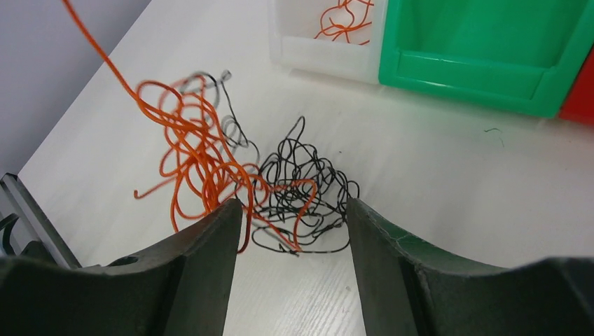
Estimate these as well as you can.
The forward distance from the fingertips along the gripper's axis to the white bin near x=337, y=59 is sixteen centimetres.
The green bin near x=494, y=52 lies ahead of the gripper tips, along the gripper axis, by fifteen centimetres.
To reach the green bin near x=494, y=52, the hand has to go right.
From the hand's current position, the white bin near x=337, y=59 is to the right.
